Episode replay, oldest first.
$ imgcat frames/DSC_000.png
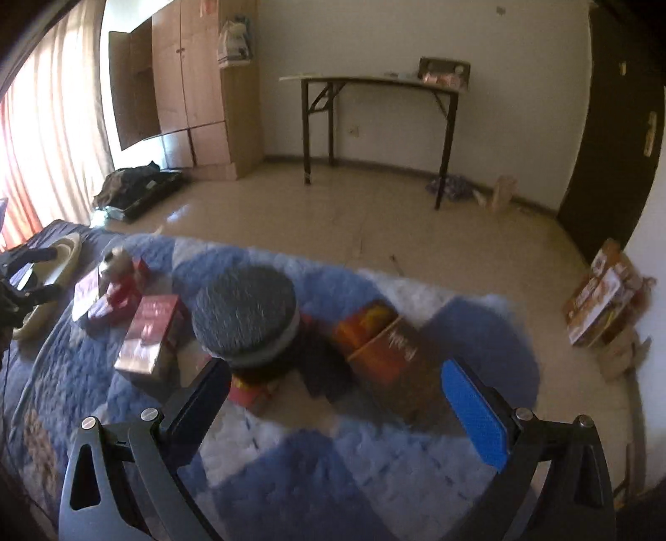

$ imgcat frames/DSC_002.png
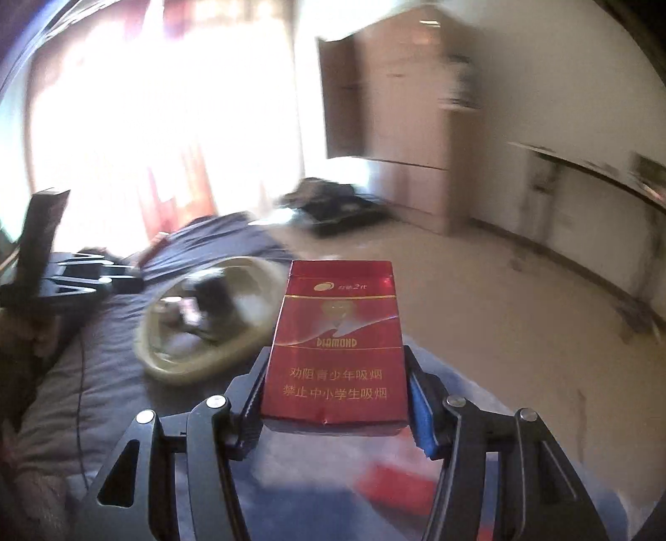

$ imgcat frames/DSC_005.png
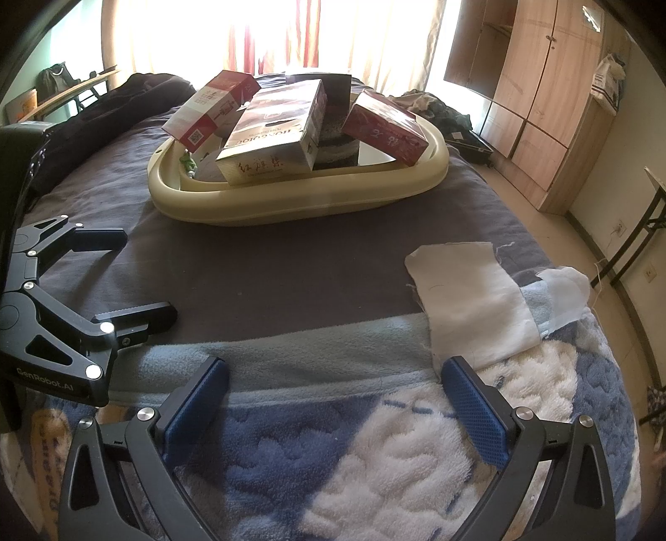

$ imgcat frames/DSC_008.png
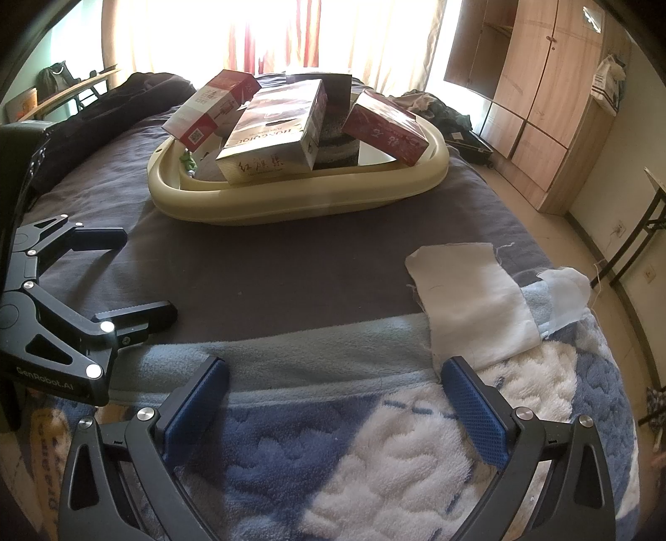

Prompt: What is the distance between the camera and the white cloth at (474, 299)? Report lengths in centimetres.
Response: 13.0cm

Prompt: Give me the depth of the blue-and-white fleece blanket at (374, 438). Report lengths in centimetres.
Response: 8.6cm

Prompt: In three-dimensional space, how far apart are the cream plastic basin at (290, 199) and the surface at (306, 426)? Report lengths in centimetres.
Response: 11.9cm

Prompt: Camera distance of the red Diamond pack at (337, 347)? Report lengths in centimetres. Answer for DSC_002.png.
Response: 9.9cm

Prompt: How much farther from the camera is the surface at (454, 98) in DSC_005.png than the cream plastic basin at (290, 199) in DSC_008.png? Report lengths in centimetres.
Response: 120.7cm

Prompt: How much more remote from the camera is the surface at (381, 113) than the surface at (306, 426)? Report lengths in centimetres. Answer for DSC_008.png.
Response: 5.7cm

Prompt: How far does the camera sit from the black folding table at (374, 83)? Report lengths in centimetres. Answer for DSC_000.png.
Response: 102.2cm

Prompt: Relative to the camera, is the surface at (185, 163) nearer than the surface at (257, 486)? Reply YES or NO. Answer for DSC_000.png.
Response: NO

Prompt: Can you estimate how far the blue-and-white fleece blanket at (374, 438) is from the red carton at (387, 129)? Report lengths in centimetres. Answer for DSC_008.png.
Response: 17.4cm

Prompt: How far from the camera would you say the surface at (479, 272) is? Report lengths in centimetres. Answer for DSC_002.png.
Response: 114.9cm

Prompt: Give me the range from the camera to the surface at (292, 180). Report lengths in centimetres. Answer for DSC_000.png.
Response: 150.7cm

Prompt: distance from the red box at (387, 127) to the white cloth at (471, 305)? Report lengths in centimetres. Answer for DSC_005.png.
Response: 12.2cm

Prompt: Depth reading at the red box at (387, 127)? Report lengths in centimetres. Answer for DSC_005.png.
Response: 14.7cm

